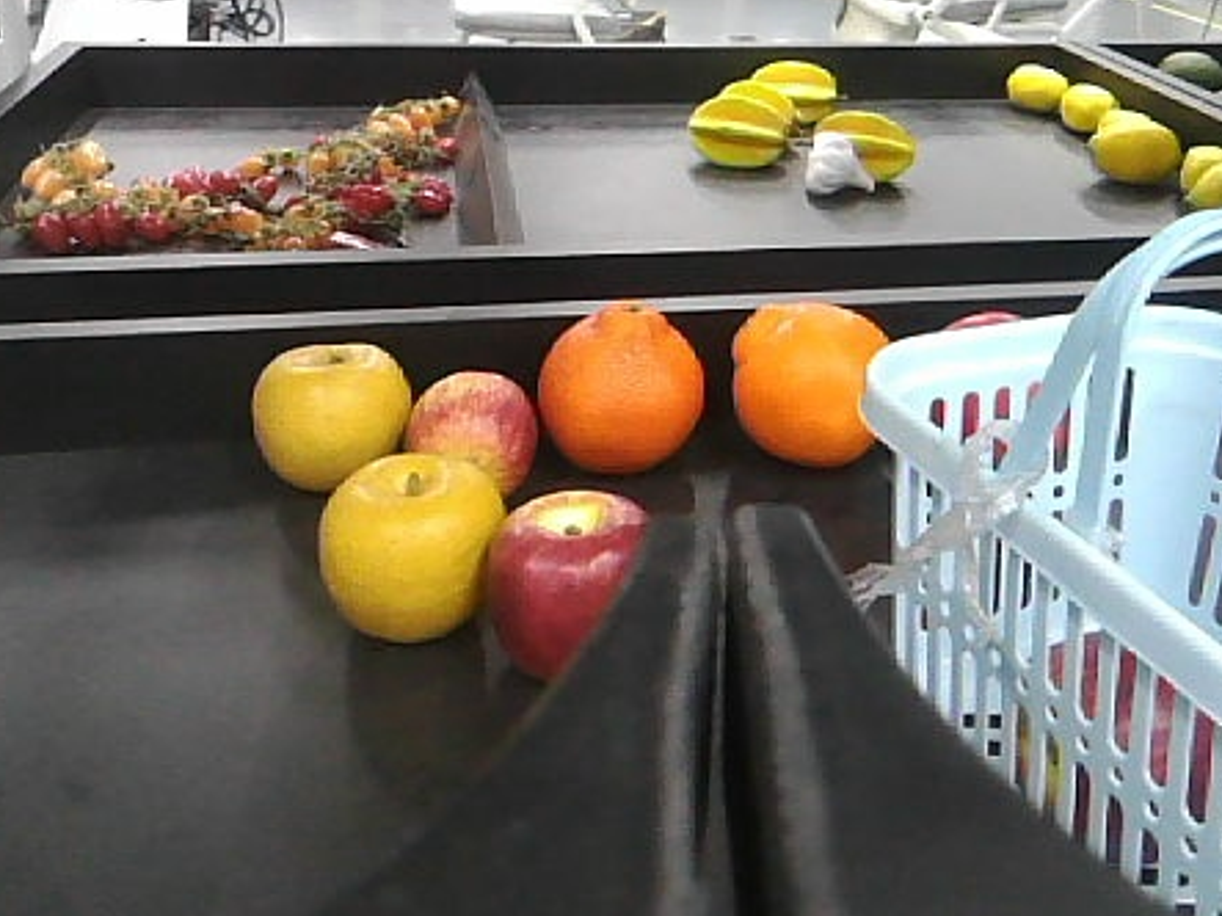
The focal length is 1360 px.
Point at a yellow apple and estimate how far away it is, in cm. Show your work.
Location: (329, 401)
Edge pixels: (252, 416), (406, 416)
Span in pixels = 406 - 252 = 154 px
Real span ≈ 7.8 cm
Depth = focal length * real span / span in pixels = 1360 * 7.8 / 154 = 68.9 cm
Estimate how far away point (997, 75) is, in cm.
168.6
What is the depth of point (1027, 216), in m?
1.252
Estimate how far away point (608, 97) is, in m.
1.592
